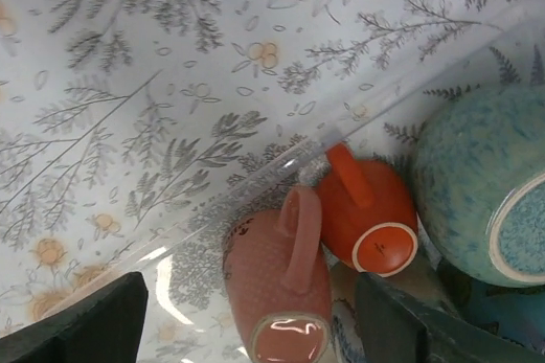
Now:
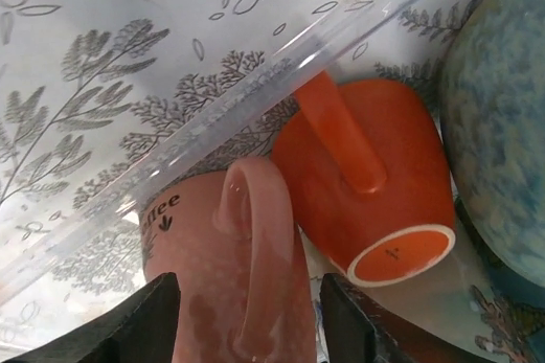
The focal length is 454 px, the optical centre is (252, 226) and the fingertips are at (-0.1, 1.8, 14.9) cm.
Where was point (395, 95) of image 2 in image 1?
[385, 170]
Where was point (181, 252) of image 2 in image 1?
[253, 242]
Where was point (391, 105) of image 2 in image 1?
[381, 170]
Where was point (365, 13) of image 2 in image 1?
[365, 122]
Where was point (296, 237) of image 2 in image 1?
[321, 240]
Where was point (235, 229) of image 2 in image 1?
[286, 231]
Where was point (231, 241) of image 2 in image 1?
[283, 237]
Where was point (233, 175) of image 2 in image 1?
[291, 194]
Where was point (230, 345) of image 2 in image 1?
[279, 282]
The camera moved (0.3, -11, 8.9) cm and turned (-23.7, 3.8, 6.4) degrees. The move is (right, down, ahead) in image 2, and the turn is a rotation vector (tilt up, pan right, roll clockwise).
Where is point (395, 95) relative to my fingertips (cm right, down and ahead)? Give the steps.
Same point in image 1: (385, 170)
Lens distortion: small
With the camera's turn undone = (385, 170) rotated by (23.7, -3.8, -6.4) degrees = (351, -57)
Shift in y = -57 - 95 = -152 px
Pixels from centre = -57 - 226 = -283 px
Depth = (focal length * move down - pixels from centre * move ahead) / shift = (454 * (-11) - (-283) * 8.9) / (-152) = (-4994 - (-2518.7)) / (-152) = -2475.3 / (-152) = 16.3 cm
Right of the camera = (x - centre x) * depth / focal length = (395 - 252) * 16.3 / 454 = 5.1 cm
Down from the camera = (y - centre y) * depth / focal length = (95 - 226) * 16.3 / 454 = -4.7 cm
Offset = (right, down, depth) - fingertips = (5.1, -4.7, 16.3) - (-0.1, 1.8, 14.9) = (5.2, -6.5, 1.4) cm
Would closing now pinch that exact spot? no
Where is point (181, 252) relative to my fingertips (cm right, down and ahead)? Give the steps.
Same point in image 1: (253, 242)
Lens distortion: small
With the camera's turn undone = (253, 242) rotated by (23.7, -3.8, -6.4) degrees = (212, 47)
Shift in y = 47 - 252 = -205 px
Pixels from centre = 47 - 226 = -179 px
Depth = (focal length * move down - pixels from centre * move ahead) / shift = (454 * (-11) - (-179) * 8.9) / (-205) = (-4994 - (-1593.1)) / (-205) = -3400.9 / (-205) = 16.6 cm
Right of the camera = (x - centre x) * depth / focal length = (181 - 252) * 16.6 / 454 = -2.6 cm
Down from the camera = (y - centre y) * depth / focal length = (252 - 226) * 16.6 / 454 = 1.0 cm
Offset = (right, down, depth) - fingertips = (-2.6, 1.0, 16.6) - (-0.1, 1.8, 14.9) = (-2.5, -0.8, 1.7) cm
Would closing now pinch that exact spot? no
